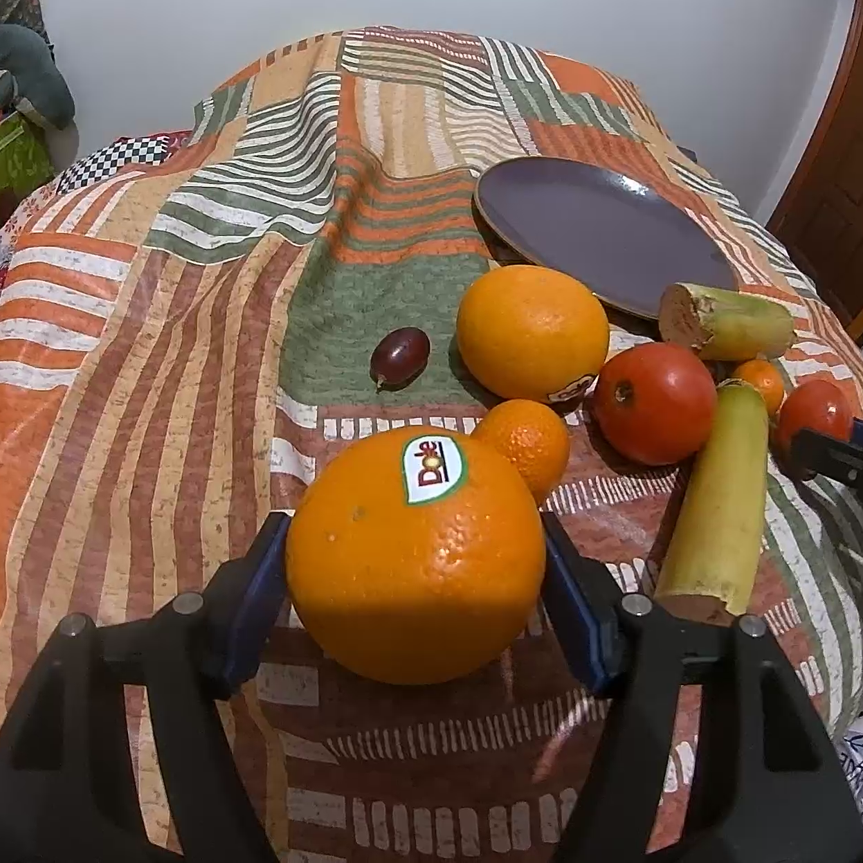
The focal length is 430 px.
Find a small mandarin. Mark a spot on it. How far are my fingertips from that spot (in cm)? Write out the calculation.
Where the fingertips would meet: pixel (413, 521), depth ≈ 13.1 cm
Small mandarin: pixel (524, 445), depth ≈ 12.7 cm
Ahead = object depth - fingertip depth = 12.7 - 13.1 = -0.4 cm
Right of the fingertips ≈ 3.4 cm
Down from the fingertips ≈ -2.4 cm
Distance = √(ahead² + right² + down²) = √((-0.4)² + 3.4² + (-2.4)²) = 4.2 cm
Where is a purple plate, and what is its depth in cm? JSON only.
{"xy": [607, 241], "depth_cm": 25.3}
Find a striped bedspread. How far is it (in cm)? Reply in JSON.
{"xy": [151, 379], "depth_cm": 16.6}
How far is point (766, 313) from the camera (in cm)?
15.7
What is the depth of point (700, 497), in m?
0.117
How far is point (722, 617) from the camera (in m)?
0.085
